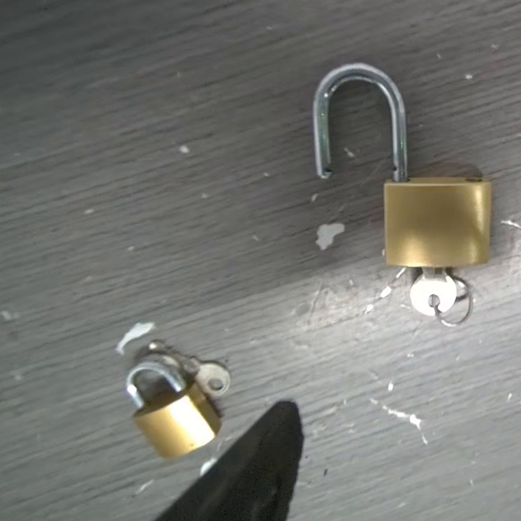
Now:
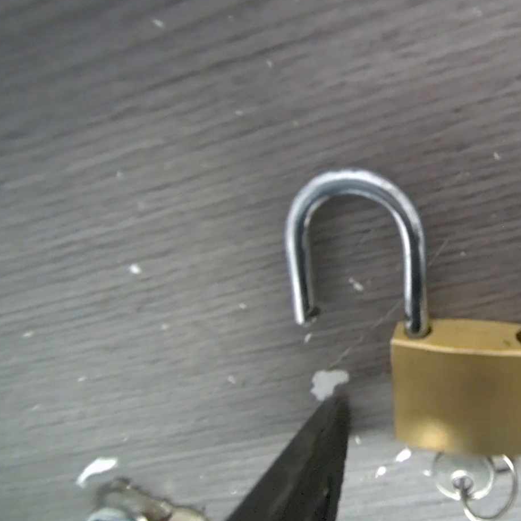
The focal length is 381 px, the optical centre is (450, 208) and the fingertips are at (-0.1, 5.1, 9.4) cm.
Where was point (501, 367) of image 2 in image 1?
[459, 194]
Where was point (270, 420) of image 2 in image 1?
[284, 271]
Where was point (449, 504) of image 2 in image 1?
[421, 331]
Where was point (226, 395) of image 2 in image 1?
[250, 251]
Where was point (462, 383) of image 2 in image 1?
[434, 209]
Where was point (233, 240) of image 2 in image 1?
[261, 122]
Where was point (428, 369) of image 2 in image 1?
[410, 201]
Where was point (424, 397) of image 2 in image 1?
[408, 223]
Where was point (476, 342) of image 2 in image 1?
[440, 181]
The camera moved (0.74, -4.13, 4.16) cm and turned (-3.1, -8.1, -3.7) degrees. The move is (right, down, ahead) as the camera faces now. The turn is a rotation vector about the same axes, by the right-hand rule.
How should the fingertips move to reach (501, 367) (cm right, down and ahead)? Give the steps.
Same point in image 1: (459, 194)
Lens distortion: small
Corrected for the turn = (459, 194) rotated by (3.1, 8.1, 3.7) degrees = (515, 175)
Shift in y = 175 - 367 = -192 px
Pixels from centre = 175 - 208 = -33 px
Depth = (focal length · move down - pixels from centre · move ahead) / shift = (381 · (-4.13) - (-33) · 4.16) / (-192) = (-1573.53 - (-137.28)) / (-192) = -1436.25 / (-192) = 7.5 cm
Right of the camera ≈ 1.0 cm
Down from the camera ≈ 2.9 cm
Offset = (right, down, depth) - fingertips = (1.0, 2.9, 7.5) - (-0.1, 5.1, 9.4) = (1.1, -2.2, -1.9) cm
Between the fingers? no
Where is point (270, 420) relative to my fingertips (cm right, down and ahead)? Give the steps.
Same point in image 1: (284, 271)
Lens distortion: small
Corrected for the turn = (284, 271) rotated by (3.1, 8.1, 3.7) degrees = (343, 239)
Shift in y = 239 - 420 = -181 px
Pixels from centre = 239 - 208 = 31 px
Depth = (focal length · move down - pixels from centre · move ahead) / shift = (381 · (-4.13) - 31 · 4.16) / (-181) = (-1573.53 - 128.96) / (-181) = -1702.49 / (-181) = 9.4 cm
Right of the camera ≈ -4.4 cm
Down from the camera ≈ 4.9 cm
Offset = (right, down, depth) - fingertips = (-4.4, 4.9, 9.4) - (-0.1, 5.1, 9.4) = (-4.3, -0.2, 0.0) cm
Between the fingers? maybe
